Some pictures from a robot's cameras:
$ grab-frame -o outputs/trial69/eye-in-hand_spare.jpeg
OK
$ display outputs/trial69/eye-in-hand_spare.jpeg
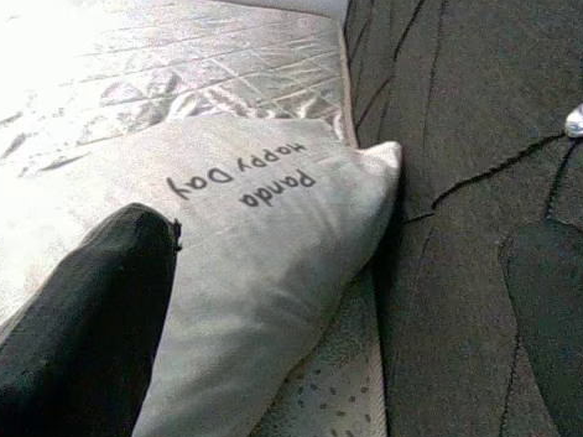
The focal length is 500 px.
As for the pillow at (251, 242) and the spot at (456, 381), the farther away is the pillow at (251, 242).
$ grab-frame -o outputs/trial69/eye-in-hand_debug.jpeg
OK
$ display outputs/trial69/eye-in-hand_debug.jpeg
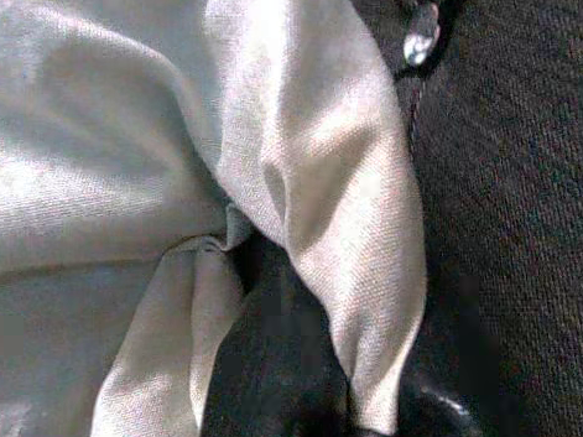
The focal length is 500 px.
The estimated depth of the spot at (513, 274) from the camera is 7.6 cm.
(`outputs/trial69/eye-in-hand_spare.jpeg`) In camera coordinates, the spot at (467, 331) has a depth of 31.8 cm.
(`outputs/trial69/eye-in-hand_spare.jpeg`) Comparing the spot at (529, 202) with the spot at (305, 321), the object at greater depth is the spot at (305, 321).
